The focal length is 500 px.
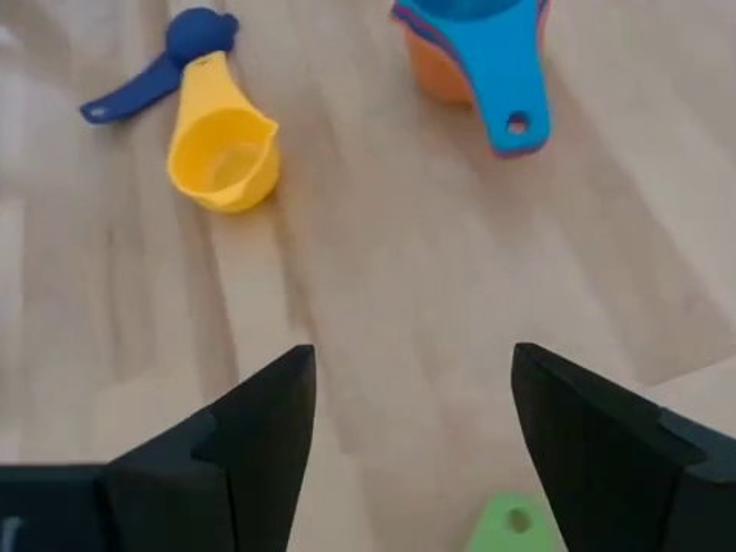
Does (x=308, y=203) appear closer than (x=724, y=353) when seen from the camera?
No

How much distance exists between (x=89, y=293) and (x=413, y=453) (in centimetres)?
22.3

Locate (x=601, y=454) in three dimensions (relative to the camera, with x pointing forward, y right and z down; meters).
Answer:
(0.072, 0.034, 0.026)

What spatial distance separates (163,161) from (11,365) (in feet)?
0.526

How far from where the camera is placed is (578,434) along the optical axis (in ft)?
0.256

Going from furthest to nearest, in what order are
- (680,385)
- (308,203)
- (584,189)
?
(308,203), (584,189), (680,385)

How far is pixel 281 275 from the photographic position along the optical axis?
0.285m

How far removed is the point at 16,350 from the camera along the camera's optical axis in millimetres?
306

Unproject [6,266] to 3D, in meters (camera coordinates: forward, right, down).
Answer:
(0.335, -0.248, -0.007)

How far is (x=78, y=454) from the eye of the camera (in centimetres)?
26.9

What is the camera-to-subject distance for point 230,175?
0.318 m

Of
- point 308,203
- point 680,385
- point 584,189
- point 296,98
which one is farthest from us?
point 296,98

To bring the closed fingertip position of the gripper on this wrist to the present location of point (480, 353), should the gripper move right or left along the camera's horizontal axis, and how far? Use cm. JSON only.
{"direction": "right", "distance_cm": 4.5}

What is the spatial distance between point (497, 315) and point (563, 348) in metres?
0.034

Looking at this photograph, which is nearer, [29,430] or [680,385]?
[680,385]

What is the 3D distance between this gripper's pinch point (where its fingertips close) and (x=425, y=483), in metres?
0.141

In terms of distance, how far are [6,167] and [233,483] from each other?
422mm

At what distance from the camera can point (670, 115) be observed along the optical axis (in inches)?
10.61

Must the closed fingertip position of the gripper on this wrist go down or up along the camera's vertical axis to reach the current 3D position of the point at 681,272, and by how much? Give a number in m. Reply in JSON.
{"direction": "up", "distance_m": 0.021}

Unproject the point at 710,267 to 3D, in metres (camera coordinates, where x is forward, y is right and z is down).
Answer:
(0.235, 0.162, -0.004)

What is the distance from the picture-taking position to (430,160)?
0.959 ft

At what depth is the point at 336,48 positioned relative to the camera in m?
0.344

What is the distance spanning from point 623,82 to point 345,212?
0.176 meters

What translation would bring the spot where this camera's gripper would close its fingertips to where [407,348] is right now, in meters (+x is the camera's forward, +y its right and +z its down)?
(0.143, 0.010, 0.018)

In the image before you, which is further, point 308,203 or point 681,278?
point 308,203

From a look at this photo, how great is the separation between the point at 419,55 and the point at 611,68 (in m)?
0.114

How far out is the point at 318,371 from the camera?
258 mm
